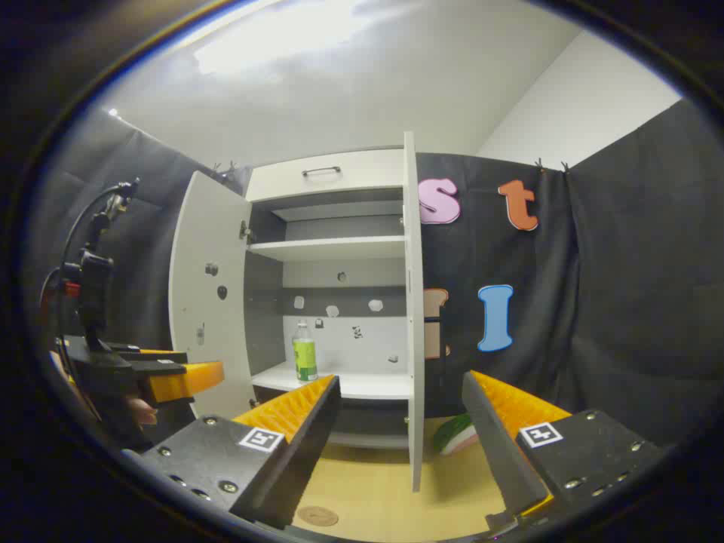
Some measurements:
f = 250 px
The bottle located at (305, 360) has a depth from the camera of 65 cm.
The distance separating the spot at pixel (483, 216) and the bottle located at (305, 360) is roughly 92 cm.
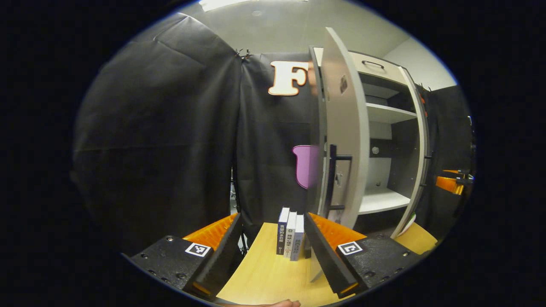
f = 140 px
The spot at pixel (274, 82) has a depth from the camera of 70 cm.
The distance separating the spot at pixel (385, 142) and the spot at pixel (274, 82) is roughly 76 cm.
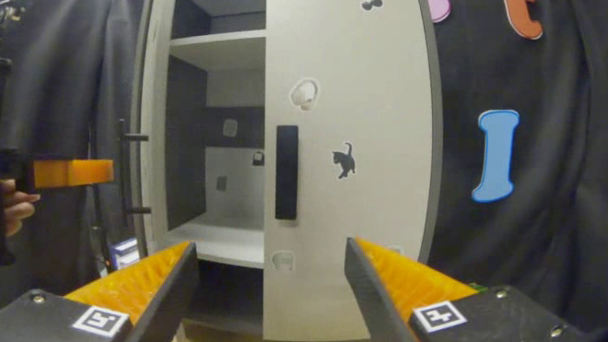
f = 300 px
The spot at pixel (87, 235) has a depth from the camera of 85 cm.
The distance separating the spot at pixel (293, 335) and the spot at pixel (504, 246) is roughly 79 cm.
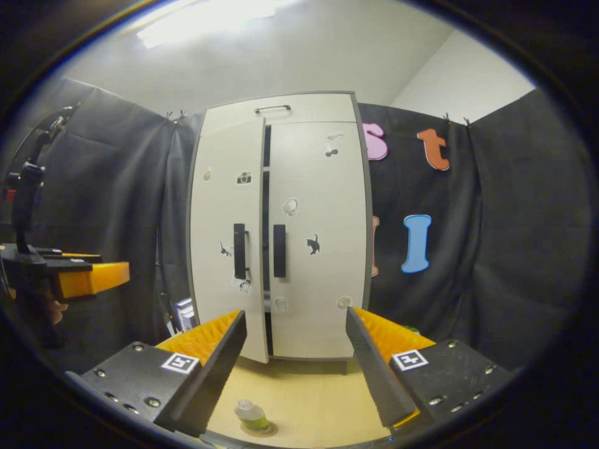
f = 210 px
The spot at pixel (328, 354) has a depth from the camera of 51 cm.
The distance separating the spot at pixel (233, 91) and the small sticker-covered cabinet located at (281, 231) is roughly 229 cm.
